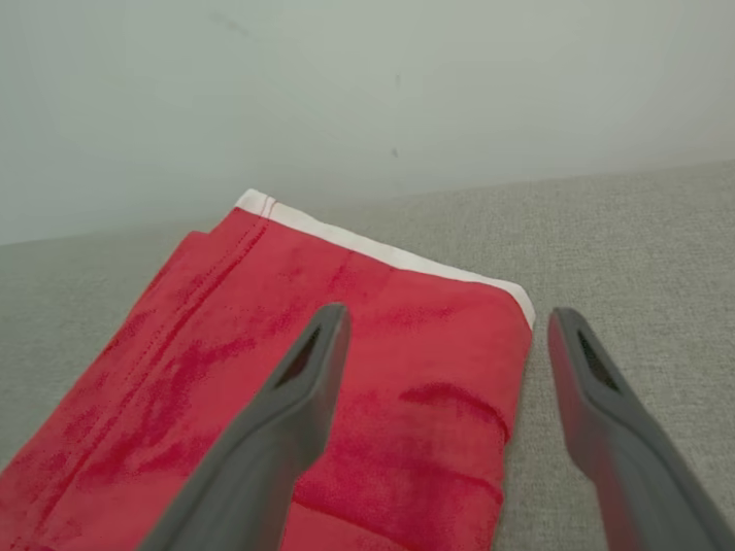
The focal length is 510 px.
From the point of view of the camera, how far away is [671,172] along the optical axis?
0.950ft

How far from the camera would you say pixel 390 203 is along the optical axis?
34.6cm

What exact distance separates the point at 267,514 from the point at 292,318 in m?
0.135

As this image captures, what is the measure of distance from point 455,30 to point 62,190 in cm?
59.7

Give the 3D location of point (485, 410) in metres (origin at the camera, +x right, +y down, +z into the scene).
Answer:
(0.039, 0.045, 0.167)

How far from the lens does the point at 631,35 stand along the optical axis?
0.447 metres

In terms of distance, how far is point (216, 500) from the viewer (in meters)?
0.071

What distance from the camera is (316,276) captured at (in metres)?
0.215

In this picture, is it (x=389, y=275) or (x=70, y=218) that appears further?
(x=70, y=218)

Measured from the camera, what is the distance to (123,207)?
2.528 feet

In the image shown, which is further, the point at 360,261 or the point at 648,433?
the point at 360,261

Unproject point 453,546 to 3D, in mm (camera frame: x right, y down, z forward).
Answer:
(25, 78, 147)

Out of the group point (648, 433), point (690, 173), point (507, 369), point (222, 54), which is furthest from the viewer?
point (222, 54)

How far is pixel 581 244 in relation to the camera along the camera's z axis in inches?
10.05

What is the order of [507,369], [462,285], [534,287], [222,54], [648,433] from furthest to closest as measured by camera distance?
[222,54] > [534,287] > [462,285] > [507,369] > [648,433]

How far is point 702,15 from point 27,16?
0.699 metres

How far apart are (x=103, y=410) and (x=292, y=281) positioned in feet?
0.253

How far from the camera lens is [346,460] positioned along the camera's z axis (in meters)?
0.165

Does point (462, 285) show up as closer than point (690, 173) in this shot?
Yes

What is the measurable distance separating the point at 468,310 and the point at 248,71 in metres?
0.479

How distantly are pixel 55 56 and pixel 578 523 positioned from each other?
2.290 feet

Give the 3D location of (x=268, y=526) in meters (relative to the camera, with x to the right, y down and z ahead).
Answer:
(-0.013, 0.034, 0.073)

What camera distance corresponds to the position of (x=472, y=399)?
165 millimetres
